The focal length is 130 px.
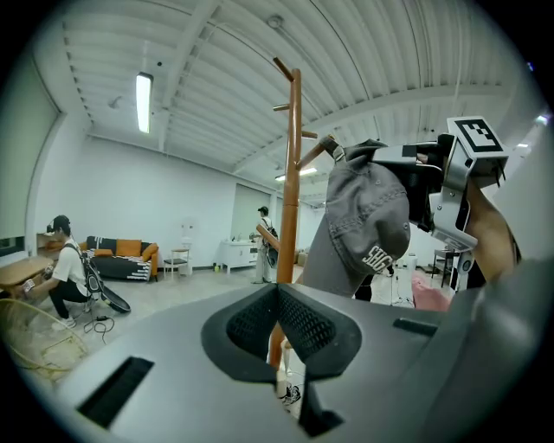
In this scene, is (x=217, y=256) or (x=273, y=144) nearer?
(x=273, y=144)

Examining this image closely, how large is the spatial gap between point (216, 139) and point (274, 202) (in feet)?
13.567

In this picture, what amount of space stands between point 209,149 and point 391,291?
6.810 m

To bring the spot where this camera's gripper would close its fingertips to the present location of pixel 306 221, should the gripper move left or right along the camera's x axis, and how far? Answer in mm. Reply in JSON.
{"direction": "right", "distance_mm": 1555}

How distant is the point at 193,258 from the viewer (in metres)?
3.885

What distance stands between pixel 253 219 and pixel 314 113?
15.292 ft

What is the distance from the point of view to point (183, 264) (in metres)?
2.896

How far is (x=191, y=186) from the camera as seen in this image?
3.841 m

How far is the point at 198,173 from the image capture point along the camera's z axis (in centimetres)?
397.0

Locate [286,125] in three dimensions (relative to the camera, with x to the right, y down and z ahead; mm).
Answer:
(181, -2103, 2532)

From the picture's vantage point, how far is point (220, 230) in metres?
4.644

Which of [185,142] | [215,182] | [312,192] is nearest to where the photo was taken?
[185,142]

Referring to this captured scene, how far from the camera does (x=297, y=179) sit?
31.6 centimetres

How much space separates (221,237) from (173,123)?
3883mm

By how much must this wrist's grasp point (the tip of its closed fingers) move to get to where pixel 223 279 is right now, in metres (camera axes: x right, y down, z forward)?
(-1.657, 1.737, 3.515)

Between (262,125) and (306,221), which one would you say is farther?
(306,221)

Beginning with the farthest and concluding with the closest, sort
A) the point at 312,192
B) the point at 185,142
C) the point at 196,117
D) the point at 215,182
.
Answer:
1. the point at 312,192
2. the point at 215,182
3. the point at 185,142
4. the point at 196,117

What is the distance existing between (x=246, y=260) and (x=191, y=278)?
79.64 inches

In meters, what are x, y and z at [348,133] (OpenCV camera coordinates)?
(1.623, -2.004, 2.476)

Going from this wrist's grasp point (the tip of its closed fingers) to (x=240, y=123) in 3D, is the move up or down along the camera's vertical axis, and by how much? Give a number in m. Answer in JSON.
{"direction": "up", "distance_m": 2.242}

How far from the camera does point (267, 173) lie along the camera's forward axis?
200.66 inches

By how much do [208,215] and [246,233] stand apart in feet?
6.010

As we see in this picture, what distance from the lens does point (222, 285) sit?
3.163 m

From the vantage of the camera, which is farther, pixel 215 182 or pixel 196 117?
pixel 215 182

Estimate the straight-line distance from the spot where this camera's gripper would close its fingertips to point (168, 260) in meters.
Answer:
4.024

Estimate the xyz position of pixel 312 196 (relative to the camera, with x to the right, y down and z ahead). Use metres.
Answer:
(1.815, -1.227, 6.601)

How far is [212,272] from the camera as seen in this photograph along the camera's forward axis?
3969mm
